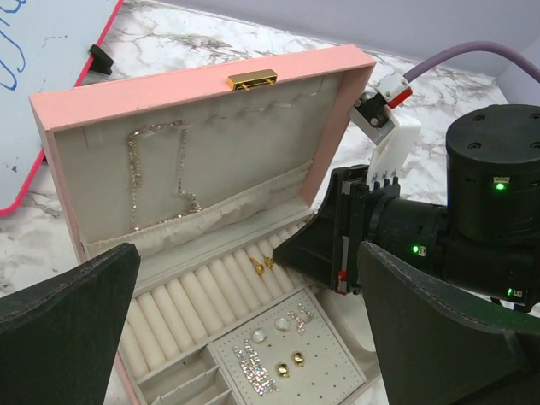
[request] how far is the box lid off the gripper centerline, left or right? A rough figure will do.
[reply] 2 inches left
